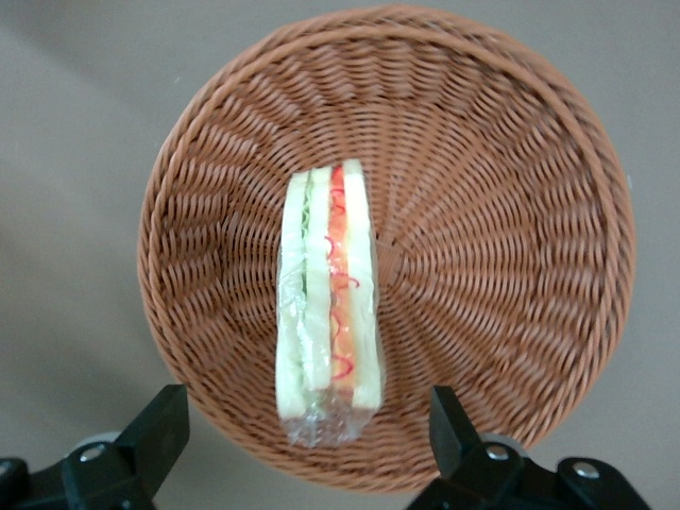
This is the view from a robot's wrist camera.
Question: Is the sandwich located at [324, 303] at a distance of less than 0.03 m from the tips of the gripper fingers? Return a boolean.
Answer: False

